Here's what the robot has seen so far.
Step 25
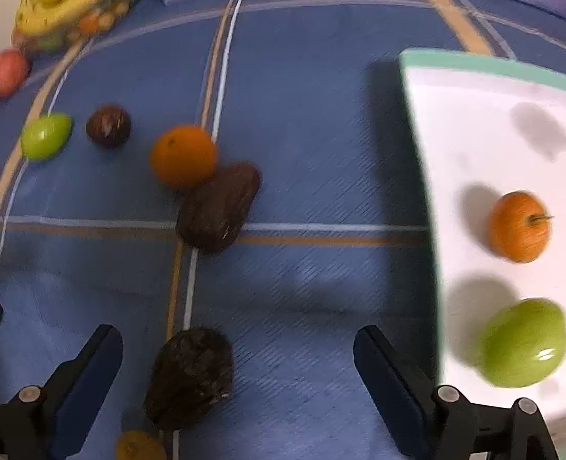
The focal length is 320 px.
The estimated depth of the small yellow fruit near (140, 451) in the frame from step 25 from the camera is 11.2 centimetres.
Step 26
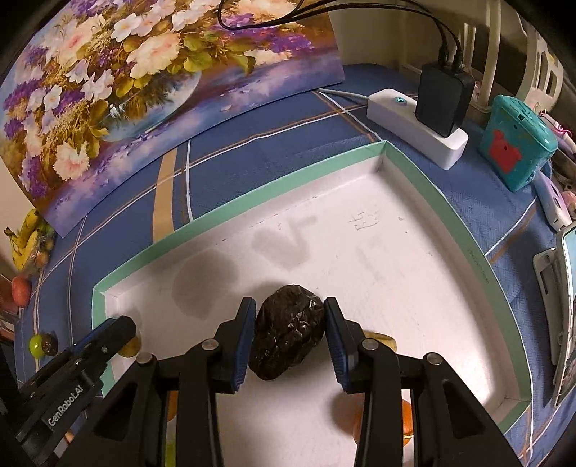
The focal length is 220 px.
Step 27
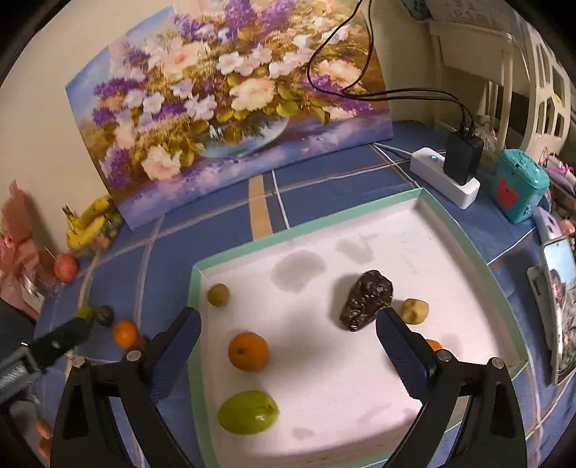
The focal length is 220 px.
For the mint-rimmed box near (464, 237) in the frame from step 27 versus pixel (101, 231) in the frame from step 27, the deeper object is pixel (101, 231) in the frame from step 27.
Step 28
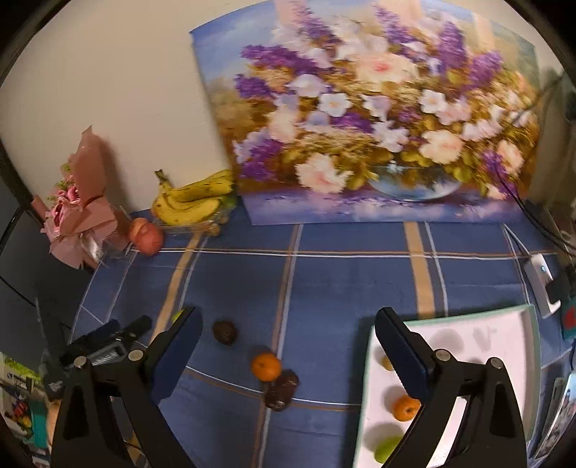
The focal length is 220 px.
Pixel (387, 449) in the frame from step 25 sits 11.7 centimetres from the camera.
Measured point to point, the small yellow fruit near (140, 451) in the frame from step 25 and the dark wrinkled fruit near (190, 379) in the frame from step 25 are 5.2 centimetres apart.
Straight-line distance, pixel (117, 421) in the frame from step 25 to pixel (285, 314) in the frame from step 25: 11.4 centimetres.
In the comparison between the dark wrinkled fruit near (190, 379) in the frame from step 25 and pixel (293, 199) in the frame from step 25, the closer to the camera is the dark wrinkled fruit near (190, 379) in the frame from step 25.
